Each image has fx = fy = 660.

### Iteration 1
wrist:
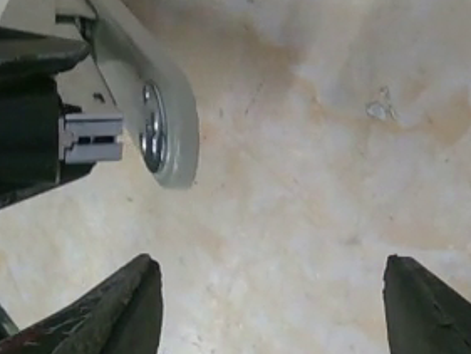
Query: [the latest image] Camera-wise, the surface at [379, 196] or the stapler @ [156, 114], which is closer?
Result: The stapler @ [156, 114] is in front.

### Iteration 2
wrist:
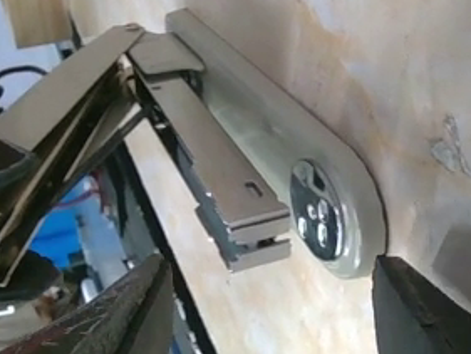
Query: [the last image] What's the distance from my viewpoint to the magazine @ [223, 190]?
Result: I'd say 166 millimeters.

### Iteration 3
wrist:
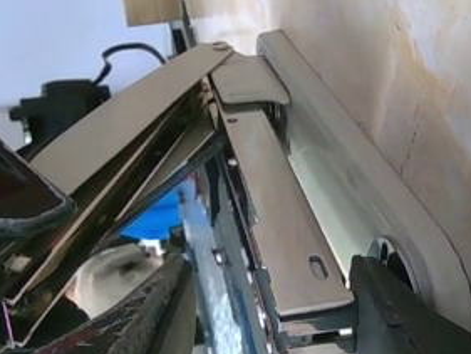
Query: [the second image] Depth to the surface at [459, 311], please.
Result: Maybe 104 millimeters.
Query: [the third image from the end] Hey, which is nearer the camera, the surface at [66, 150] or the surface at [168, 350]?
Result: The surface at [66, 150] is closest.

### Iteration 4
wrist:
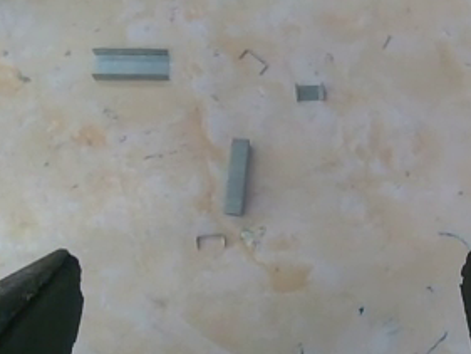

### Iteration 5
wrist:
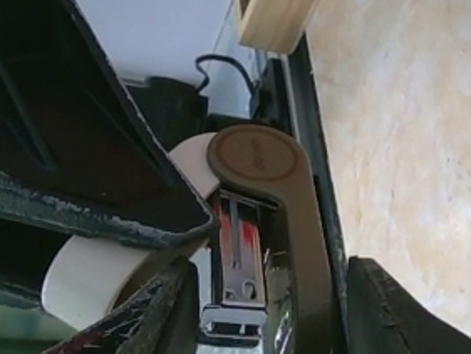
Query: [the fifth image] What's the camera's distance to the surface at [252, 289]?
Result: About 142 millimeters.
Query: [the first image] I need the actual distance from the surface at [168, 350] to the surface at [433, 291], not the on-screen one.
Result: Approximately 232 millimeters.

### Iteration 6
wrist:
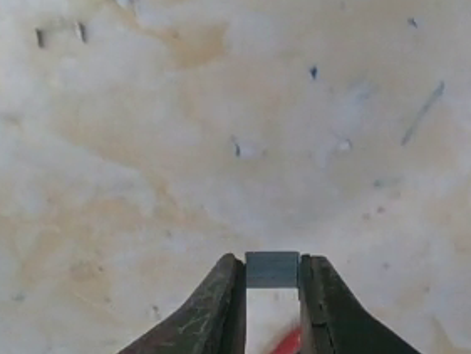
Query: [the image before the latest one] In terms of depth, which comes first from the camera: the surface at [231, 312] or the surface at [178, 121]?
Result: The closer one is the surface at [231, 312].
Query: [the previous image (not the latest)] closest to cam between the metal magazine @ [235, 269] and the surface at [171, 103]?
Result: Should be the metal magazine @ [235, 269].
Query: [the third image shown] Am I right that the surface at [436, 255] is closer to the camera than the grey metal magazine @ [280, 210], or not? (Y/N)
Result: Y.
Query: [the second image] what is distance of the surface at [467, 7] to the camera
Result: 112 millimeters, roughly.
